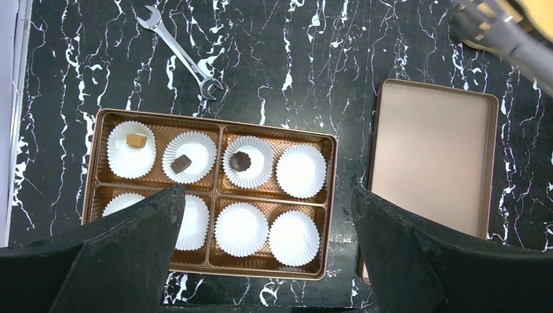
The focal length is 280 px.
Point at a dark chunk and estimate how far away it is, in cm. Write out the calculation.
Pixel: (240, 161)
Edge pixels: (229, 161), (250, 161)
Size in pixels = 250 - 229 = 21 px
True size ≈ 3.0 cm
Depth = focal length · true size / size in pixels = 280 · 3.0 / 21 = 40.0 cm
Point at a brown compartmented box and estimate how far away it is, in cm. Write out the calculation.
Pixel: (206, 261)
Edge pixels: (86, 183), (331, 210)
Size in pixels = √((331 - 86)² + (210 - 183)²) = 246 px
True size ≈ 32.3 cm
Depth = focal length · true size / size in pixels = 280 · 32.3 / 246 = 36.8 cm
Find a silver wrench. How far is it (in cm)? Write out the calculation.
Pixel: (152, 24)
Edge pixels: (150, 18), (212, 90)
Size in pixels = √((212 - 150)² + (90 - 18)²) = 95 px
True size ≈ 14.2 cm
Depth = focal length · true size / size in pixels = 280 · 14.2 / 95 = 41.9 cm
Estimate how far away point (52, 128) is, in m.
0.405
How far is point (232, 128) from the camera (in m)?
0.391
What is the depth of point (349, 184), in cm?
44.2
